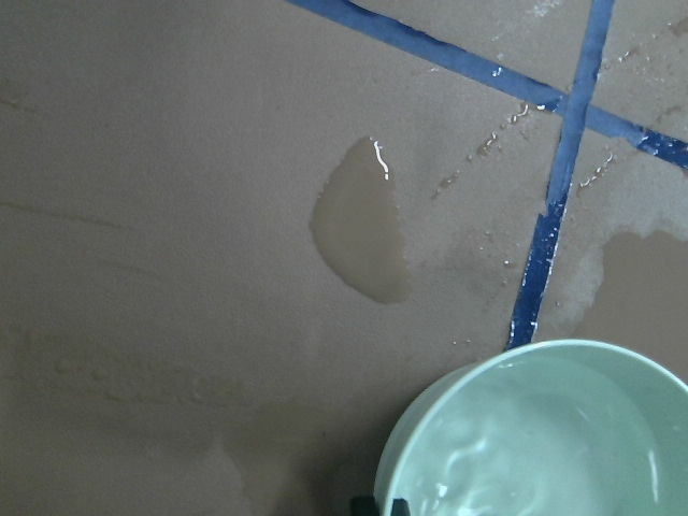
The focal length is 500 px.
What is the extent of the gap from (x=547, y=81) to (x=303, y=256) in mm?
121

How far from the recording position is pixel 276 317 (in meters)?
0.17

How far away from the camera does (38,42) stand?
15.9 centimetres

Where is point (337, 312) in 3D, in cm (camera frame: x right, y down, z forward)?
(-0.3, 1.8, 17.5)

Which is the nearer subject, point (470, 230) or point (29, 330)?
point (29, 330)

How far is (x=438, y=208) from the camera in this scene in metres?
0.18

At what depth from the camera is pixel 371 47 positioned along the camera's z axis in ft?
0.60

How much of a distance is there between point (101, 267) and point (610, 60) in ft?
0.69

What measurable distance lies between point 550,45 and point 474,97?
4.1 centimetres

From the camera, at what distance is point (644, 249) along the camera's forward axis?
20.4 centimetres

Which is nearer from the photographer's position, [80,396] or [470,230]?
[80,396]

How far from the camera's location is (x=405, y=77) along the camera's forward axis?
0.19 m

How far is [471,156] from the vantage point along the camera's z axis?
7.46 inches

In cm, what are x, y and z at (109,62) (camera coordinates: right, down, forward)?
(-7.7, -6.5, 16.4)

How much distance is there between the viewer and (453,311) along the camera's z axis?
18.4 centimetres

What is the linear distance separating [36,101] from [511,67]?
0.17 meters

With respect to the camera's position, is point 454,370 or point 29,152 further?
point 454,370

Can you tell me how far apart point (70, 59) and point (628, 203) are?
0.21 metres

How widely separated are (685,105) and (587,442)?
0.484 ft

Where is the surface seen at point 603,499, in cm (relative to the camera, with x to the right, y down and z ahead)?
(9.6, 8.9, 18.5)

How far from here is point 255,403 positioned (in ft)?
0.55
